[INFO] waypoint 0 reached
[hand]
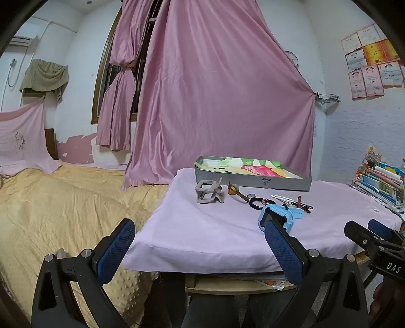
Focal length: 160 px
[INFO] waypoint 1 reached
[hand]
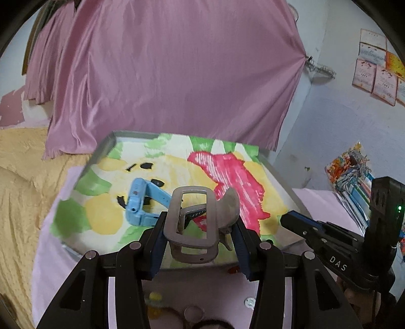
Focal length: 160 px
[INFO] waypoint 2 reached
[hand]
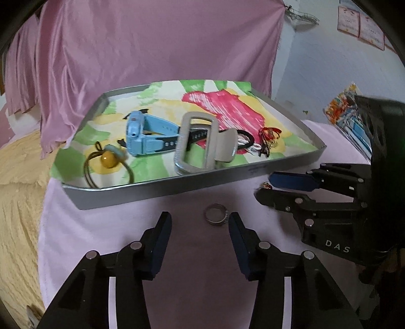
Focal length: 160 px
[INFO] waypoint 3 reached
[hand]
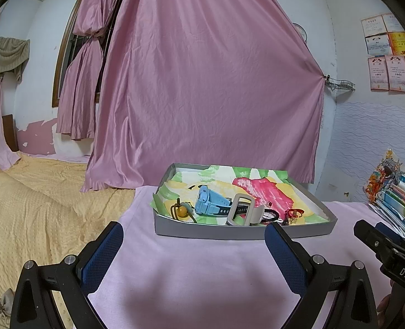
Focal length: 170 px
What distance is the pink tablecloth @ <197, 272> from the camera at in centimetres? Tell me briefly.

About 17.6 centimeters.

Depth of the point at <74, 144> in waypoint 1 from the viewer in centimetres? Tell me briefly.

Roughly 52.8 centimeters.

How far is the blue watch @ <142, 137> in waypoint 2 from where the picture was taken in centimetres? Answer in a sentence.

Its depth is about 14.6 centimeters.

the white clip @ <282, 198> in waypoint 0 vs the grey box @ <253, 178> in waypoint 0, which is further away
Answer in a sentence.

The grey box sits farther back.

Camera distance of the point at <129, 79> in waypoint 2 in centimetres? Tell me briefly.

66.0 centimeters from the camera.

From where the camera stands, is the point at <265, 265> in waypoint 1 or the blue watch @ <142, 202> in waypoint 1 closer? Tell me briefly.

The point at <265, 265> in waypoint 1.

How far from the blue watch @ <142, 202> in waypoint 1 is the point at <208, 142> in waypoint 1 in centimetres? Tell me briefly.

Somewhere around 22.3 centimeters.

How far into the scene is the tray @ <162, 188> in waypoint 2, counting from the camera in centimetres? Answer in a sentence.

The tray @ <162, 188> in waypoint 2 sits about 12.7 centimeters away.

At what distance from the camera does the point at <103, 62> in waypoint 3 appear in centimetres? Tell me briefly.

104.5 centimeters.

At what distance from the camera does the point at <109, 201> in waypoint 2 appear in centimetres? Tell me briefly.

Depth: 11.9 centimeters.

